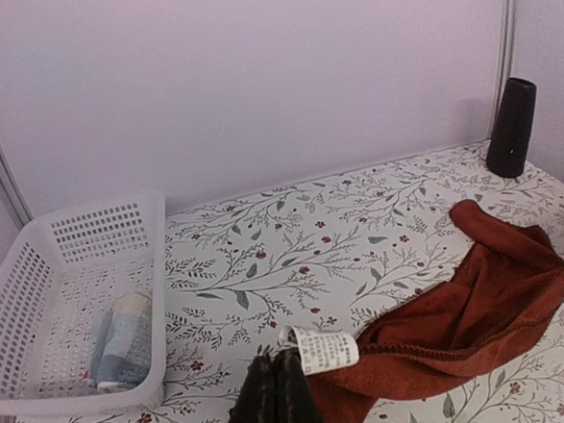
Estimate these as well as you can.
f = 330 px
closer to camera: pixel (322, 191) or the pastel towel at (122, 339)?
The pastel towel at (122, 339).
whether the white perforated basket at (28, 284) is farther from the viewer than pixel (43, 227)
Nope.
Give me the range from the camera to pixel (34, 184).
50.2 cm.
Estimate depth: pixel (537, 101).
63.2 cm.
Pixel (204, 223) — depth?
57.7 cm.
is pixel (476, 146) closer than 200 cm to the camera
Yep.
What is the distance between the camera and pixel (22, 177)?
48.6 cm.
